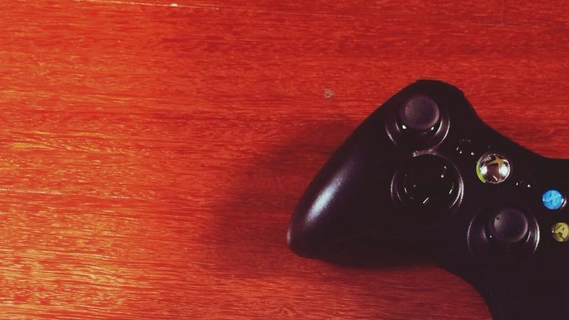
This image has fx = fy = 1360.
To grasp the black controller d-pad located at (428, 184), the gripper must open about three centimetres.
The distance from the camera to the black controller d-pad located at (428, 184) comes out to sixty-seven centimetres.
